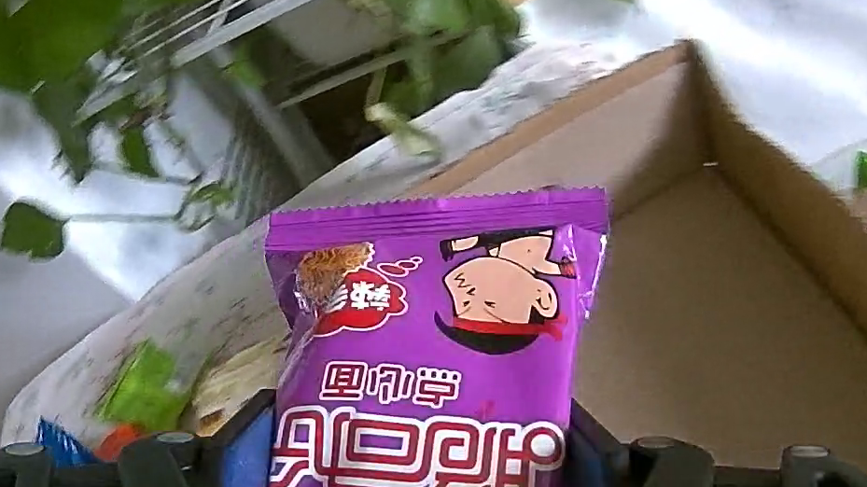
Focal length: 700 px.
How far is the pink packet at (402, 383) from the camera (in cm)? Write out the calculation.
Actual size ≈ 5.4 cm
Edges: (281, 376), (569, 395)
Size in the image = √((569 - 281)² + (395 - 376)²) = 289 px
Depth = focal length × actual size / size in the image = 700 × 5.4 / 289 = 13.1 cm
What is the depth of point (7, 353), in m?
0.577
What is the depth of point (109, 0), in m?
0.327
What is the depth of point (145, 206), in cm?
55.7
